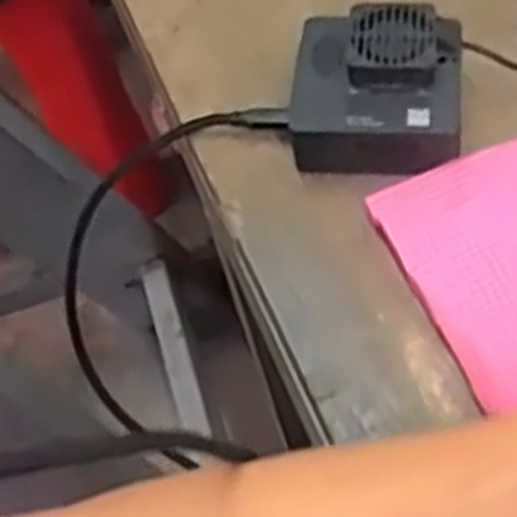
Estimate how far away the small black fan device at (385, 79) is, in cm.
46.6
